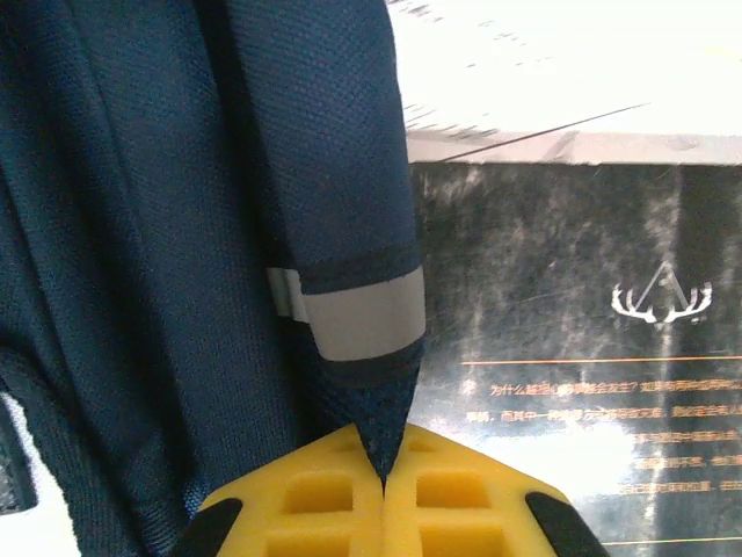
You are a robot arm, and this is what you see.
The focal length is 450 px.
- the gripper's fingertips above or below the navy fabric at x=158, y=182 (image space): Below.
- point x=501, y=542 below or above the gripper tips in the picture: Below.
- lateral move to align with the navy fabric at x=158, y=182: Left 4.5 centimeters.
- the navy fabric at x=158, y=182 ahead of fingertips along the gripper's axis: 2.0 centimeters.
